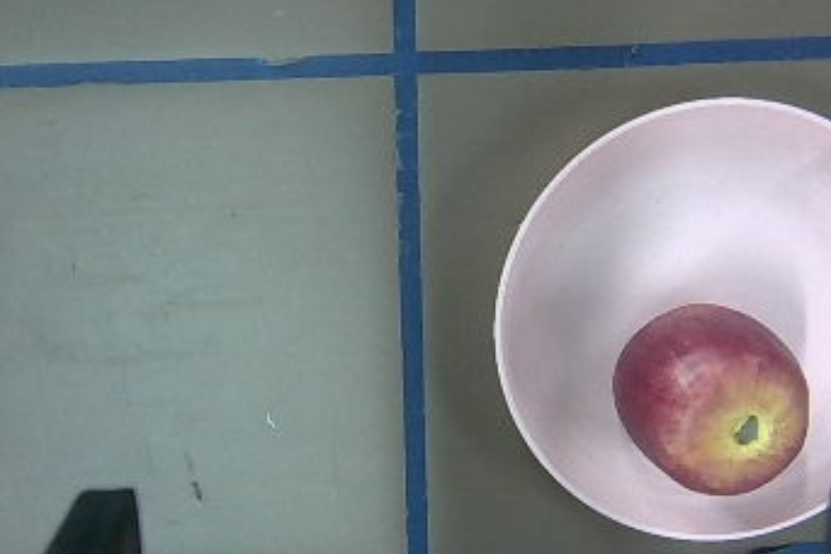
Prompt: Which side of the apple is its near side to the gripper, right or left, as the camera sees it?
Response: left

Prompt: Is the gripper's horizontal pixel coordinate smaller or larger than the apple's, when x is measured from the right edge of the camera image?
Response: larger

